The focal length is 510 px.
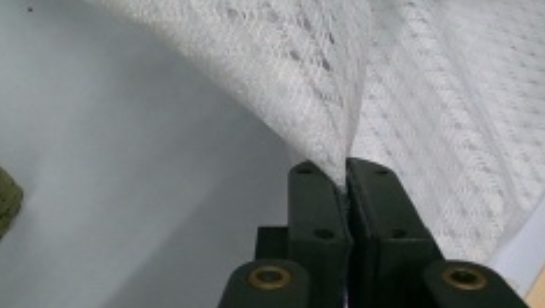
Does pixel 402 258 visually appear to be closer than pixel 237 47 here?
Yes

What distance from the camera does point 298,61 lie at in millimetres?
102

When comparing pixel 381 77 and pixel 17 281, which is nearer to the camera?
pixel 17 281

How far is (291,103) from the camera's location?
0.100 metres

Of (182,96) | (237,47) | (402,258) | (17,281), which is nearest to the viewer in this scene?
(402,258)

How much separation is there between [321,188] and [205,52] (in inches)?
1.40

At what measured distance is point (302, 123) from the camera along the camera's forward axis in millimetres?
100

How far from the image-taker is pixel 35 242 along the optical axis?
0.136 m

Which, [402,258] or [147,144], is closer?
[402,258]

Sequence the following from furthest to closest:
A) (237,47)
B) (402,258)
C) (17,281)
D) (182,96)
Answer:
1. (182,96)
2. (17,281)
3. (237,47)
4. (402,258)

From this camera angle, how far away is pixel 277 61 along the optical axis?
0.333 ft

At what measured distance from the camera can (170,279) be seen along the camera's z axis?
138 millimetres

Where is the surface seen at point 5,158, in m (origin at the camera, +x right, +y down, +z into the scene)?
(-0.073, 0.002, 0.143)

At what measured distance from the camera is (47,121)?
0.148m

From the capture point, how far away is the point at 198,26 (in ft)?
0.339

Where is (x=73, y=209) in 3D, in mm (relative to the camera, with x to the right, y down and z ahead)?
(-55, 16, 141)

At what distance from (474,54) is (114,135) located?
0.413 feet

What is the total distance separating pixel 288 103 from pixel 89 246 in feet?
0.241

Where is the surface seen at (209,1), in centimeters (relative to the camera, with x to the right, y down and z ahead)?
(-1.2, -3.0, 10.4)

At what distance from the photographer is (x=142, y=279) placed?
0.137 meters

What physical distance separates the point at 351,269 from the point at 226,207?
0.063 m
